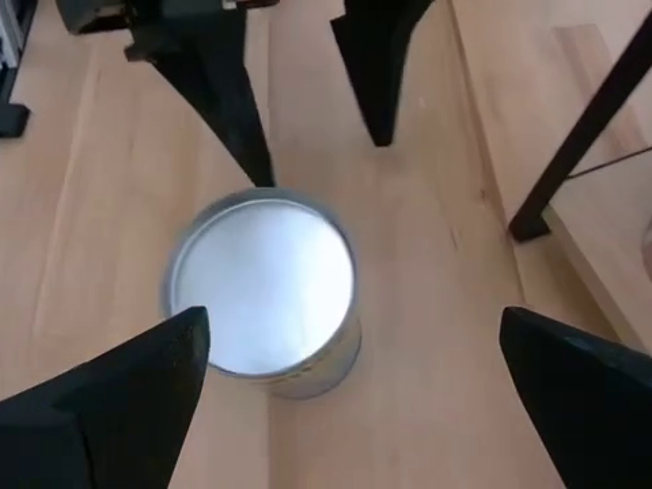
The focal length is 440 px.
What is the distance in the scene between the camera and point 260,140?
0.624 feet

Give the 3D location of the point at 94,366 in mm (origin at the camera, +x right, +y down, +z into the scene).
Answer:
(-39, 20, 73)

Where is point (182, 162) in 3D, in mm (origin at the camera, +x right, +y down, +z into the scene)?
(-94, -54, 287)

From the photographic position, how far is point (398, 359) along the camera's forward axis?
22.8cm

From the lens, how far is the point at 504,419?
0.21m

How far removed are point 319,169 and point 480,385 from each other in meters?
0.15

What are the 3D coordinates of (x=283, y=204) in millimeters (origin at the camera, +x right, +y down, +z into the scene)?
(-16, -15, 161)

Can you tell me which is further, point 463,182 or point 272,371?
point 463,182

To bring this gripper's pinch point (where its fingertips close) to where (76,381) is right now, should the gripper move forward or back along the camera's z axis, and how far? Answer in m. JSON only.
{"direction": "back", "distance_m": 0.042}

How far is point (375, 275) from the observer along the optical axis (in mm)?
247

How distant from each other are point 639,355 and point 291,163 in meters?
0.23

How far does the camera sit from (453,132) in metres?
0.28

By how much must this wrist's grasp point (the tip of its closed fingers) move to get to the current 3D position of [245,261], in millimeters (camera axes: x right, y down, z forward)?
(-37, -13, 45)

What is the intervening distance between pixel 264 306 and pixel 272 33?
258 millimetres

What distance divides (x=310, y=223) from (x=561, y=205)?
0.419 feet

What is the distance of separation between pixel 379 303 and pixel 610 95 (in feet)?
0.46

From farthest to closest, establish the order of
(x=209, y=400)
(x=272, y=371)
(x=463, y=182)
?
(x=463, y=182) > (x=209, y=400) > (x=272, y=371)

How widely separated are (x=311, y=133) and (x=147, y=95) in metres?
0.13

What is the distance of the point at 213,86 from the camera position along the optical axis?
0.17 meters

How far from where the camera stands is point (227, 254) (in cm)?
15.7

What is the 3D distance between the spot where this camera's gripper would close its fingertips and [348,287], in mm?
35

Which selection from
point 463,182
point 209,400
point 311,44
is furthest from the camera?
point 311,44

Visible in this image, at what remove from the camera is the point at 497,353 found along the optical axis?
0.23 meters

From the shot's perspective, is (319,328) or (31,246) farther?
(31,246)

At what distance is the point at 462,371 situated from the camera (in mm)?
223

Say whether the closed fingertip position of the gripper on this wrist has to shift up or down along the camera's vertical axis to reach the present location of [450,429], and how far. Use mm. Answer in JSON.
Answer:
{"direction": "down", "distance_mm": 71}
